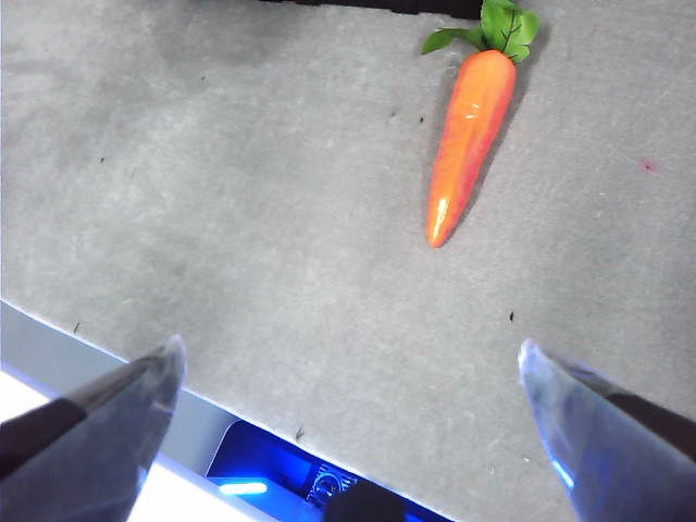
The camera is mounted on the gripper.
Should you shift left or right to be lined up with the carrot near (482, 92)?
Right
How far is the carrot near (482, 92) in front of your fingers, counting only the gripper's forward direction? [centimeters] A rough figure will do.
24 centimeters
